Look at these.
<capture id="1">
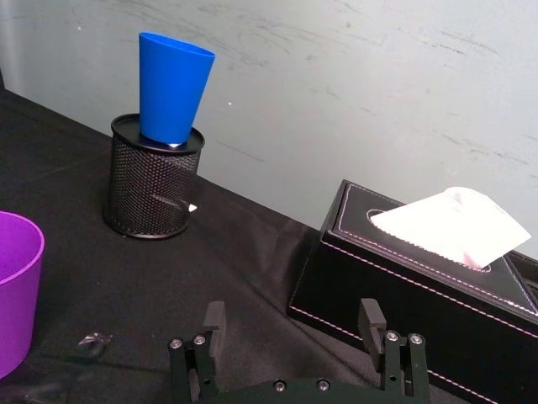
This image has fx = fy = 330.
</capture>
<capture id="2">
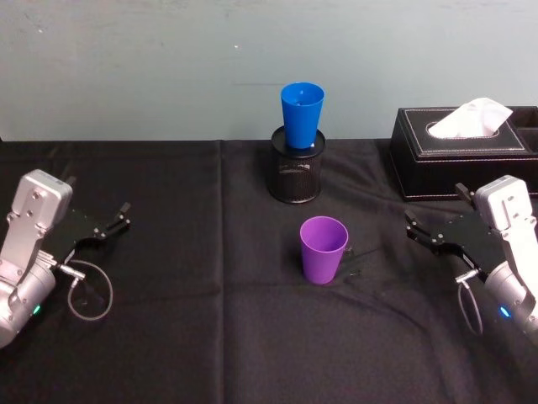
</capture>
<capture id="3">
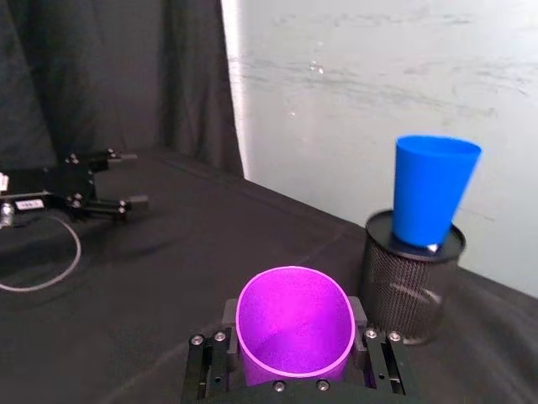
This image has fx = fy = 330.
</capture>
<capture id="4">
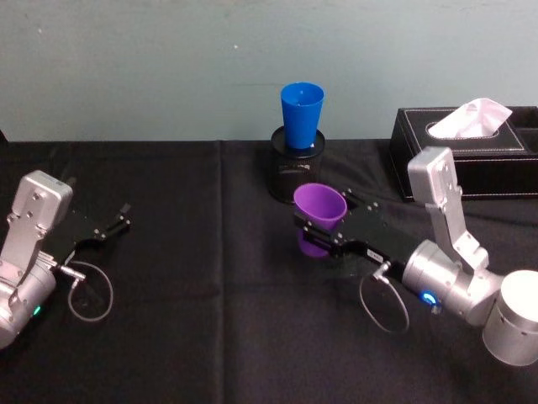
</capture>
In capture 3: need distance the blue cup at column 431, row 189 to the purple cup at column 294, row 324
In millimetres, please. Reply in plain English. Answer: Somewhere around 153 mm.
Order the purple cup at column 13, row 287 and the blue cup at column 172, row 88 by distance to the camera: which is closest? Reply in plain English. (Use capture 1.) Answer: The purple cup is nearer.
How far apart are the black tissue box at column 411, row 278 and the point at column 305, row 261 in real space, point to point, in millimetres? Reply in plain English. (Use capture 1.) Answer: My estimate is 137 mm.
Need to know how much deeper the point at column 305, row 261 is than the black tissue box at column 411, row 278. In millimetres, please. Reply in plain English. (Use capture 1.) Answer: About 121 mm further away.
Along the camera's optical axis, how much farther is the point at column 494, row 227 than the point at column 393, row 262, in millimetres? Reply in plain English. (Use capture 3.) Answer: Just about 333 mm.
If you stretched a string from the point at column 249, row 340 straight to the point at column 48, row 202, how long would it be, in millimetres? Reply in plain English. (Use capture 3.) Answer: Looks like 286 mm.
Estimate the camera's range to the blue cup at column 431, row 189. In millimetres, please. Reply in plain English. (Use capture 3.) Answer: About 250 mm.
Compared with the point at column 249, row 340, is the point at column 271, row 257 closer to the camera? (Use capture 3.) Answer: Nope.
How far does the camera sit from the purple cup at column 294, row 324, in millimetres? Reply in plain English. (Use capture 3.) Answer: Close to 172 mm.
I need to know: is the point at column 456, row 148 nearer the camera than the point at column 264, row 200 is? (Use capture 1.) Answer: Yep.
